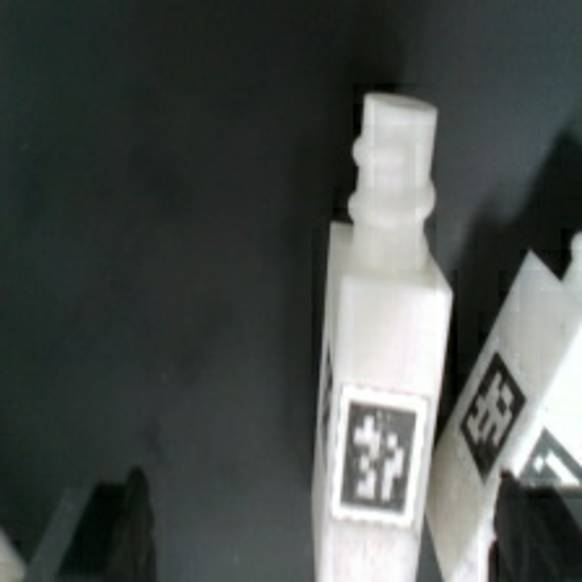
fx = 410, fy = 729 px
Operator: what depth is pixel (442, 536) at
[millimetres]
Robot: 139
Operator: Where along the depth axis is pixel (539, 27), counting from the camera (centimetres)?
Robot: 12.8
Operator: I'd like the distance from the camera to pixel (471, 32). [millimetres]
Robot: 128
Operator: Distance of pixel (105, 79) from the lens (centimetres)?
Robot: 13.0
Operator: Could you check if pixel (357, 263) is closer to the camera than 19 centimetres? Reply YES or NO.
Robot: YES.
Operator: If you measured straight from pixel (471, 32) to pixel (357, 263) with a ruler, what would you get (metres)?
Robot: 0.056
